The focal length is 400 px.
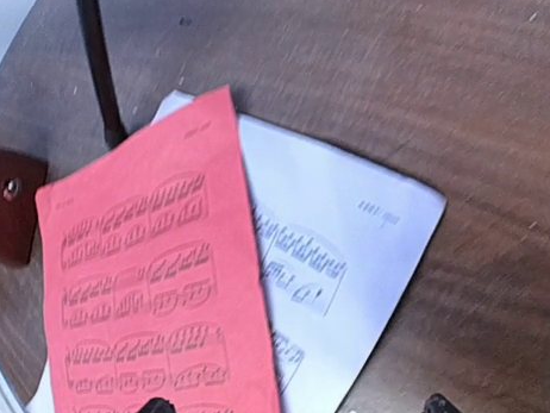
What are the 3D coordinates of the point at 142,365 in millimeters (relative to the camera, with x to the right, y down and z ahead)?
(-83, 99, 229)

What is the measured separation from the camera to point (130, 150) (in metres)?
0.28

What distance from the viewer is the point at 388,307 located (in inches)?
6.62

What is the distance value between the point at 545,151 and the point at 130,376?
0.867 feet

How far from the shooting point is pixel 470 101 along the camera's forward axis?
6.94 inches

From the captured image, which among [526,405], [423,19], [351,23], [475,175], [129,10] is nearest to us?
[526,405]

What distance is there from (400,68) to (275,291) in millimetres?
133

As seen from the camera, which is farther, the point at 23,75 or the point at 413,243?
the point at 23,75

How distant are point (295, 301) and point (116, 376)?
141 millimetres

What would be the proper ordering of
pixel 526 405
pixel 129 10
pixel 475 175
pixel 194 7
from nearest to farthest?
pixel 526 405 → pixel 475 175 → pixel 194 7 → pixel 129 10

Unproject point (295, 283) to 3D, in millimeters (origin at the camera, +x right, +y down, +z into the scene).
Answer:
(10, 38, 195)

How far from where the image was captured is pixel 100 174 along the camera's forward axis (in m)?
0.29

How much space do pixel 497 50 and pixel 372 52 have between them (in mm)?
70

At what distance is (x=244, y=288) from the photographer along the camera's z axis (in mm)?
207

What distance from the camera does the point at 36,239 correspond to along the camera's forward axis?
1.090 ft

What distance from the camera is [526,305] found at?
0.466 ft

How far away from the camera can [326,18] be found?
233 millimetres

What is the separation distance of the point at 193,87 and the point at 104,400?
0.743ft

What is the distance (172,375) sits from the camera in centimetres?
21.6

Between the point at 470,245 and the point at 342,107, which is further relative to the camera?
the point at 342,107

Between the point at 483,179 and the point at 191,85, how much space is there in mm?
204

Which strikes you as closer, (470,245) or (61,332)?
(470,245)

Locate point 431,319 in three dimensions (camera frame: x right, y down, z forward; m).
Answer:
(0.067, 0.049, 0.161)
